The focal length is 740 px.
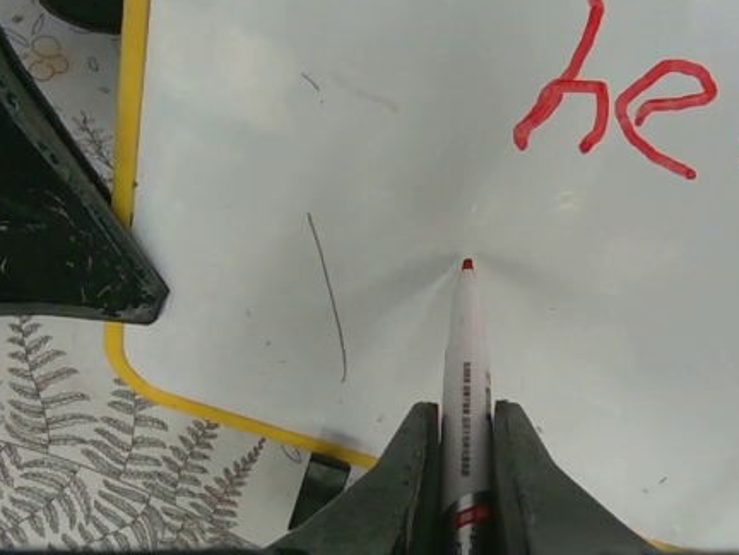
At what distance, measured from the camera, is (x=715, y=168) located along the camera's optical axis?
0.556 feet

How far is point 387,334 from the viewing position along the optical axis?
0.703ft

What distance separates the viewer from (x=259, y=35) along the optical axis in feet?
0.580

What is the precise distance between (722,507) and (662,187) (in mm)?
117

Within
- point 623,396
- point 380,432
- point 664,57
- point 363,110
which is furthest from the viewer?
point 380,432

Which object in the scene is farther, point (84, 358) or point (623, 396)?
point (84, 358)

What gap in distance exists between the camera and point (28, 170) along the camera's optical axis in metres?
0.185

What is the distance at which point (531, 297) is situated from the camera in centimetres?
19.8

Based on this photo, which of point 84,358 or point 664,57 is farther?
point 84,358

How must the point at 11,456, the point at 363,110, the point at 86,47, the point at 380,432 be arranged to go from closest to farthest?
the point at 363,110 < the point at 380,432 < the point at 11,456 < the point at 86,47

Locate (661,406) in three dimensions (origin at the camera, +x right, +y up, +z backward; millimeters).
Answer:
(86, -38, -208)

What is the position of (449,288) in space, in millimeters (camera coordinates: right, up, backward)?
(22, -3, -202)

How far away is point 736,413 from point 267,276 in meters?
0.142

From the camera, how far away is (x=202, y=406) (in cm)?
24.4

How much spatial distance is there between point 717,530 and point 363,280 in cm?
14.6

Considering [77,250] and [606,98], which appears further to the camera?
[77,250]

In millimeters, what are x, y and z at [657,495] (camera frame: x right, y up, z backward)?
(94, -71, -226)

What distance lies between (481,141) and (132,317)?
0.110 metres

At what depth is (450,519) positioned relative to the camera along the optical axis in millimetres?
108

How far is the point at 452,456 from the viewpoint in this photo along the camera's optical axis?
122 millimetres

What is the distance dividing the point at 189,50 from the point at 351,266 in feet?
0.214

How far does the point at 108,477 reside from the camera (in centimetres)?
25.8
